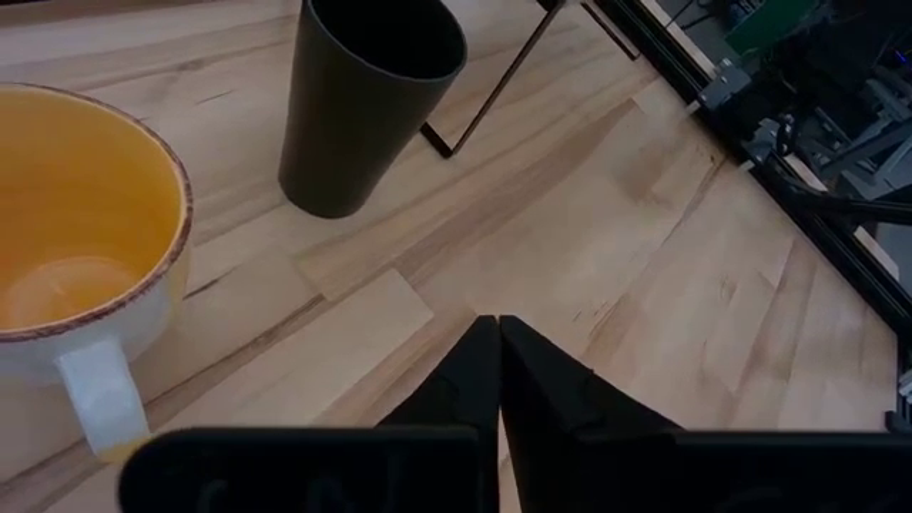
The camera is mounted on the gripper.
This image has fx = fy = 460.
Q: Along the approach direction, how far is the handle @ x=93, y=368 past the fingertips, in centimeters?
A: 1.8 cm
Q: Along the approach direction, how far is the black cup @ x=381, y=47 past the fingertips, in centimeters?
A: 17.5 cm
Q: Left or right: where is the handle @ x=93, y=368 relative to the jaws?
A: left
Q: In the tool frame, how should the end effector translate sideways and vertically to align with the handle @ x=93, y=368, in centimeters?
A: left by 11.8 cm; down by 2.0 cm
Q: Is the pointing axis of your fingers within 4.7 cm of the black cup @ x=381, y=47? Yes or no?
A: no
